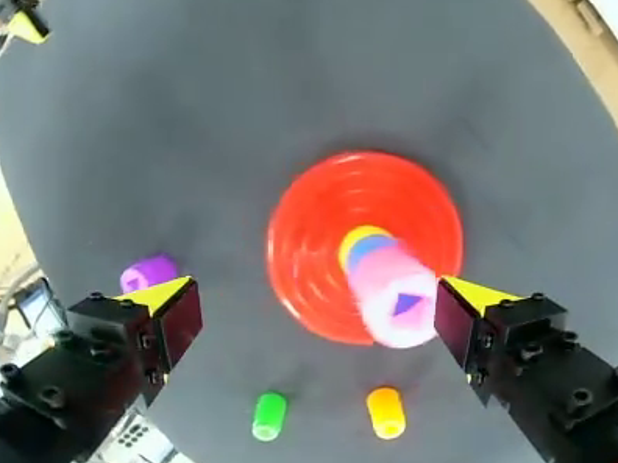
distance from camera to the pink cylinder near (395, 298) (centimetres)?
roughly 13.1 centimetres
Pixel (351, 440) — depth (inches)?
roughly 12.4 inches
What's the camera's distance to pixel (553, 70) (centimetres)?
roughly 25.5 centimetres
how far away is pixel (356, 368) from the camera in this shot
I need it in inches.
roughly 12.0 inches
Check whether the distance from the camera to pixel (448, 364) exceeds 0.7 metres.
no
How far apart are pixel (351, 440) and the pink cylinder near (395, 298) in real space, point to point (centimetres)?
roughly 27.9 centimetres
